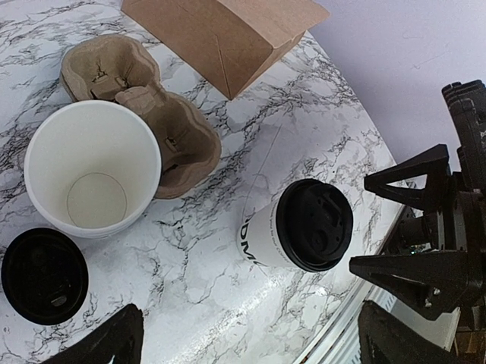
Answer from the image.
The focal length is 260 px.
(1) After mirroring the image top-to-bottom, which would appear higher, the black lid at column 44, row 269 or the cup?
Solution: the black lid
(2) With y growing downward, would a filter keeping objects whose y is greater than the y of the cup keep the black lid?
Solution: yes
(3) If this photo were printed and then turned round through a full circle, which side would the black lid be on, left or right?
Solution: left
